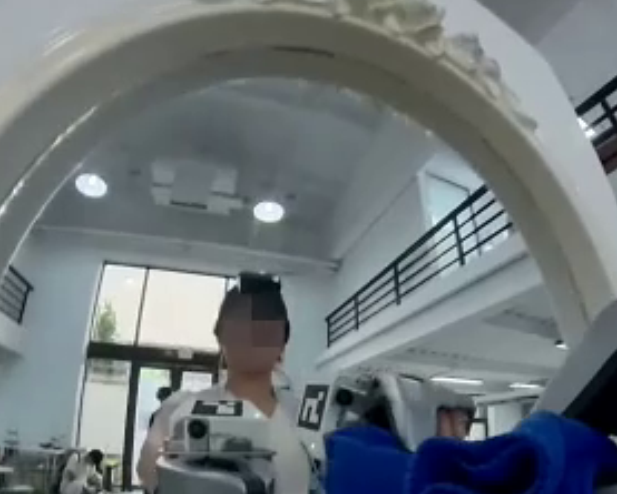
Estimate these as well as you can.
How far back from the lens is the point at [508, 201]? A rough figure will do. 31 cm
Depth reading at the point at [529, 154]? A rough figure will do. 28 cm
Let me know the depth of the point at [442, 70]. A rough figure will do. 29 cm
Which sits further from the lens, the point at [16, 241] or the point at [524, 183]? The point at [524, 183]
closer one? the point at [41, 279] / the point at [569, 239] The point at [569, 239]
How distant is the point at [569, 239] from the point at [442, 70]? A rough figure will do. 18 cm
